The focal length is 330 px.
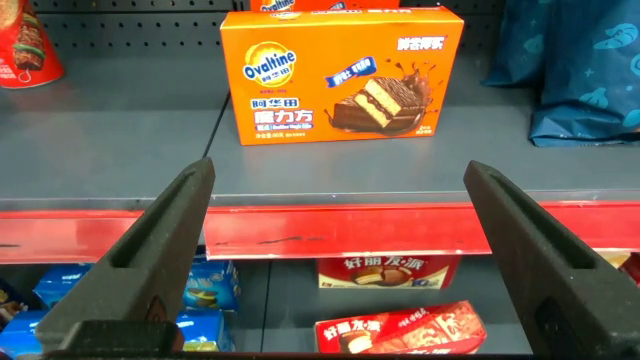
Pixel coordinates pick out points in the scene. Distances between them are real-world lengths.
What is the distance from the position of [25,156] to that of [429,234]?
0.36 meters

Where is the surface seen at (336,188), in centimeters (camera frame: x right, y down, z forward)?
(1.4, 0.8, 27.2)

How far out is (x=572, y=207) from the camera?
26.3cm

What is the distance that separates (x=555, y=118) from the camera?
0.32 m

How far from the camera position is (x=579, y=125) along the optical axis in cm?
31.4

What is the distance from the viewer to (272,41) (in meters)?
0.28

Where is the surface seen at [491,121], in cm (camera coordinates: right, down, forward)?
(18.5, -6.2, 35.0)

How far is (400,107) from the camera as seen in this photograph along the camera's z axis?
31.6cm

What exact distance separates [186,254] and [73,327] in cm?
3.7

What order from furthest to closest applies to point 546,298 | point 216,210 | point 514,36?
point 514,36
point 216,210
point 546,298

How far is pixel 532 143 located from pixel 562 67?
0.275 feet

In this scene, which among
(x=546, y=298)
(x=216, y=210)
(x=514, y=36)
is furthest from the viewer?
(x=514, y=36)

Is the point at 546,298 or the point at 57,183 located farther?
the point at 57,183

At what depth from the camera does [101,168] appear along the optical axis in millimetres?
282

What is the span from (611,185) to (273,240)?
288mm

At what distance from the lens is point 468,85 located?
1.356 ft

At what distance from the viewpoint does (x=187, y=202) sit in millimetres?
98

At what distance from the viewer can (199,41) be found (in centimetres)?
47.2

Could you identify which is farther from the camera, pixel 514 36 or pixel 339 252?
pixel 514 36

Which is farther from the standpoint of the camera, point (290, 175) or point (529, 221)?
point (290, 175)

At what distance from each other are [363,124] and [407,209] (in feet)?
0.34

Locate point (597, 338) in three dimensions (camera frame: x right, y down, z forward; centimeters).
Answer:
(5.6, 3.2, 6.5)

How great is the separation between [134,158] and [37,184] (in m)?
0.07
